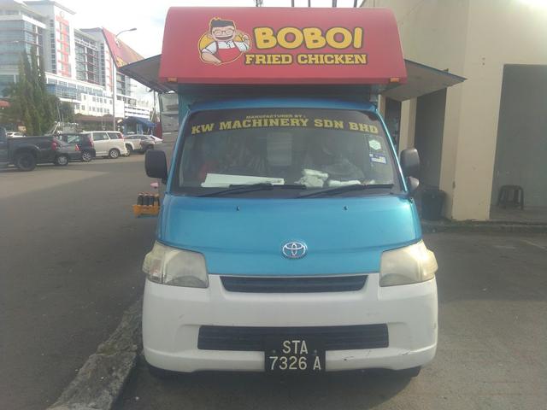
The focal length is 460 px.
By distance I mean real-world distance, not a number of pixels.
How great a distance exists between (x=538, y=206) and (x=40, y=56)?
56.7 meters

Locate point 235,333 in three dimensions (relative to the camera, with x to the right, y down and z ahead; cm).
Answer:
(-23, 78, 279)

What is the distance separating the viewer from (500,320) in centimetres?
461

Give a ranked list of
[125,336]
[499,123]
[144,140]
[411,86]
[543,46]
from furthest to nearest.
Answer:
[144,140]
[499,123]
[543,46]
[411,86]
[125,336]

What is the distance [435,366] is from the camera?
3680 millimetres

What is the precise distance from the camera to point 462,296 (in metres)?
5.24

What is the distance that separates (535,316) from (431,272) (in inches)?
98.1

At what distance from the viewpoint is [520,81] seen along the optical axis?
418 inches

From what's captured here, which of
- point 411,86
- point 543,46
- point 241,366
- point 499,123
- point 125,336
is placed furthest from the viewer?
point 499,123

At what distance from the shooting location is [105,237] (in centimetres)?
810

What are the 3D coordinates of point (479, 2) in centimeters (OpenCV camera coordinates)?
(370, -364, 834)

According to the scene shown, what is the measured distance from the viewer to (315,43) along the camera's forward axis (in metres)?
4.19

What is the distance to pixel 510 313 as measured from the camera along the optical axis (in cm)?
481

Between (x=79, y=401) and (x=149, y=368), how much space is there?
484mm

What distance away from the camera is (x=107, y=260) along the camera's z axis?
21.8 feet

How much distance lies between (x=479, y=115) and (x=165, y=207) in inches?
284

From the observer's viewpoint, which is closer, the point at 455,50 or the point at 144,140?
the point at 455,50

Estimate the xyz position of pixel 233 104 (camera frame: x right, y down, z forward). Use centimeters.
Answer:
(-35, -87, 403)

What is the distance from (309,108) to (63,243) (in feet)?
18.0

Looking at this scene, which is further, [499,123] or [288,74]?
[499,123]

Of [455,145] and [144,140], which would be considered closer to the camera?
[455,145]

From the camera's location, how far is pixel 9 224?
30.2 ft

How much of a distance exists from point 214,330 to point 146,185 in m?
13.7
